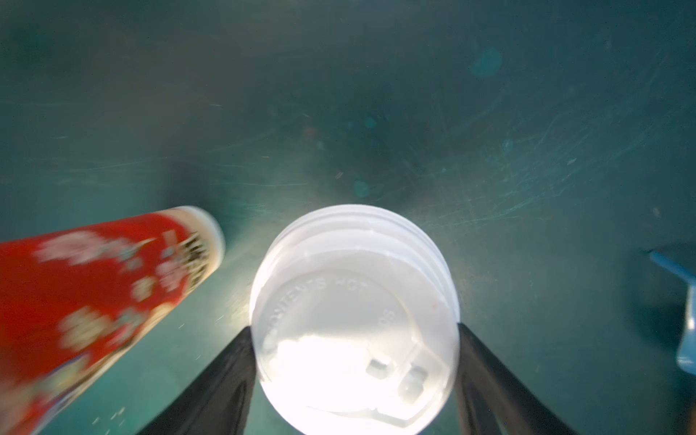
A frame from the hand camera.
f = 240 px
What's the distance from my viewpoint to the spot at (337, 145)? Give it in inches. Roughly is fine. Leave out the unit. 7
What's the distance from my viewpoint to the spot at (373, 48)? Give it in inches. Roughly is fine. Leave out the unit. 7
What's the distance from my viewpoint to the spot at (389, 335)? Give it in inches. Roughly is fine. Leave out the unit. 3
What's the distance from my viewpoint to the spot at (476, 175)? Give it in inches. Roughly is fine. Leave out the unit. 7
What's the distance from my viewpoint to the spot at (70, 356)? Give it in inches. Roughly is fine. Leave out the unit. 4
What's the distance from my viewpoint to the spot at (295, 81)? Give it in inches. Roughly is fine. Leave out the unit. 7
